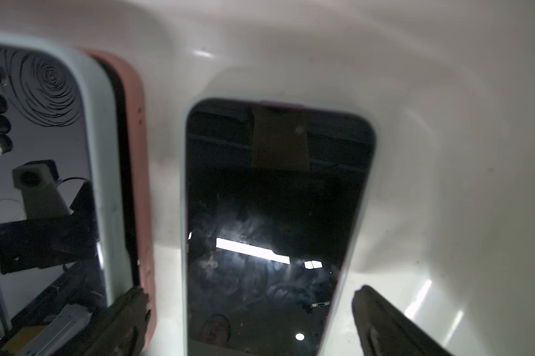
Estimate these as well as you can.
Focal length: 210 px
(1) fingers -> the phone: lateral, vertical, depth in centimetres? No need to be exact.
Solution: 1 cm to the right, then 3 cm up, then 2 cm forward
